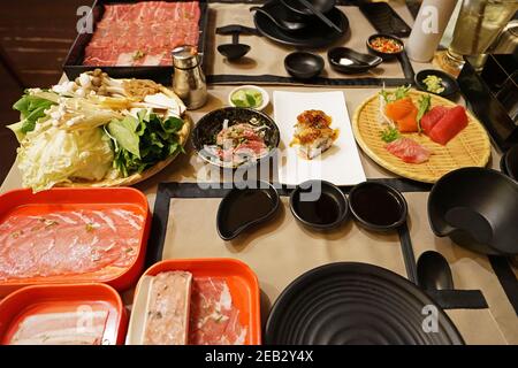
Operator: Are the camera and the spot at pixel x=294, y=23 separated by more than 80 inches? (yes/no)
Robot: no
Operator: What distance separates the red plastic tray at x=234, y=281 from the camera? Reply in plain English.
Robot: I'd say 19.6 inches.
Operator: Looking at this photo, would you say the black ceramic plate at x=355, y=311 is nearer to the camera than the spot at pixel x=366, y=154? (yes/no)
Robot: yes
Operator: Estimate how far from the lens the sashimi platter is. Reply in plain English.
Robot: Depth: 27.1 inches.
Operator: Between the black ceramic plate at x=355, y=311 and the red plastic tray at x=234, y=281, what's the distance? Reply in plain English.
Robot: My estimate is 5.7 inches.
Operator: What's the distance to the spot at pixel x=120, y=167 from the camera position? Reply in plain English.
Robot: It's 23.1 inches away.
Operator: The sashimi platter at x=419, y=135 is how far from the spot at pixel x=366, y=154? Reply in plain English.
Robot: Around 4.3 inches.
